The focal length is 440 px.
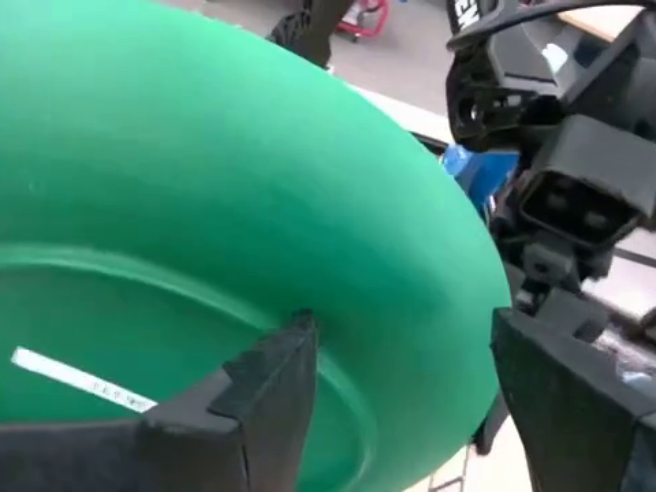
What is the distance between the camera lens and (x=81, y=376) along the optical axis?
0.463ft

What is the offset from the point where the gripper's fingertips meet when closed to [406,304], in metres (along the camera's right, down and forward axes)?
(0.002, -0.004, 0.002)

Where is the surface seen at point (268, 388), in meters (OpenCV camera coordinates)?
(-0.009, 0.022, 0.070)

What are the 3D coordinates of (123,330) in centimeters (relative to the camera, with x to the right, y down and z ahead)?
(-5.5, 2.3, 12.3)

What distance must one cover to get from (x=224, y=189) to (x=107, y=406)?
0.317ft

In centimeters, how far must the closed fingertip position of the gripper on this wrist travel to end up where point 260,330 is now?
3.5

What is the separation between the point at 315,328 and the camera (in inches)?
3.90

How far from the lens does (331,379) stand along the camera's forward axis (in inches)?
4.59

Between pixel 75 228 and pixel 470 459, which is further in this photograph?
pixel 470 459

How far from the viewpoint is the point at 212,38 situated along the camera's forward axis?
96 mm

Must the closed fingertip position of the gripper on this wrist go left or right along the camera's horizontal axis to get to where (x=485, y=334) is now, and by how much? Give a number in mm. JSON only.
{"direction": "right", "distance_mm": 27}

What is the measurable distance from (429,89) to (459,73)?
2425 millimetres

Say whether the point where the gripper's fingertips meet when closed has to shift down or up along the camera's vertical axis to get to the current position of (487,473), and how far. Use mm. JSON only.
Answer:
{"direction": "down", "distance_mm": 233}

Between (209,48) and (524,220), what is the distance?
0.168 metres

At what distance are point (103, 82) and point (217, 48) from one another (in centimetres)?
2.4

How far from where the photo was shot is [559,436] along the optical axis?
0.071m

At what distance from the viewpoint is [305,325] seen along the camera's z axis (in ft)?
0.307

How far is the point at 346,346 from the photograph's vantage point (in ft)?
0.375

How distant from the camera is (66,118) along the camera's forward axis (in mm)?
94

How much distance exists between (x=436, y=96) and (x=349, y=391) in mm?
2650

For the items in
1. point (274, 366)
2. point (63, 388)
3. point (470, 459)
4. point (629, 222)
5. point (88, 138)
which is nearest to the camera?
point (274, 366)

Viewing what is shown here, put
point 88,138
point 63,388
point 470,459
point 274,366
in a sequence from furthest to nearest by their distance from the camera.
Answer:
point 470,459
point 63,388
point 88,138
point 274,366

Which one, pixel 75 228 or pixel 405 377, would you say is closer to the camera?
pixel 75 228

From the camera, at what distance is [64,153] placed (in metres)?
0.095

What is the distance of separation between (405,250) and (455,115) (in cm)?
23.1

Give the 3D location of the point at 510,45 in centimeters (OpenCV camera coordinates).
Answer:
(12.4, -13.6, 29.1)
